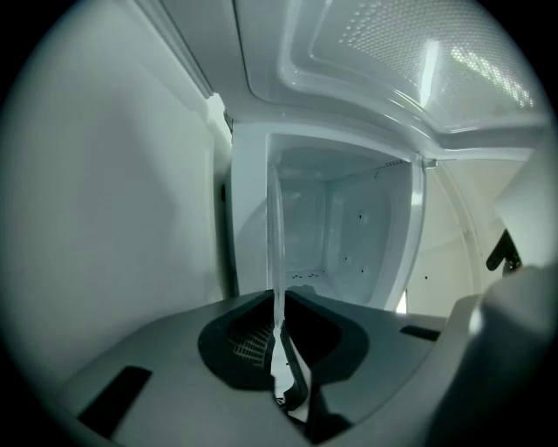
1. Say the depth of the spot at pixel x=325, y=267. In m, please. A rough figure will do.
0.38 metres.
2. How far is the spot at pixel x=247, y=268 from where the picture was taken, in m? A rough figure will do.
0.10 metres.
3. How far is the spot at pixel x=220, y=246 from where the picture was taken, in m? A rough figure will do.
0.12 metres.
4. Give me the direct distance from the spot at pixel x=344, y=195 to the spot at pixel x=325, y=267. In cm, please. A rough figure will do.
22 centimetres.
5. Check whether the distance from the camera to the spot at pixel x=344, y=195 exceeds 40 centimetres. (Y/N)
N.
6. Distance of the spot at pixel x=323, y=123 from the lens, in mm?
87 millimetres.
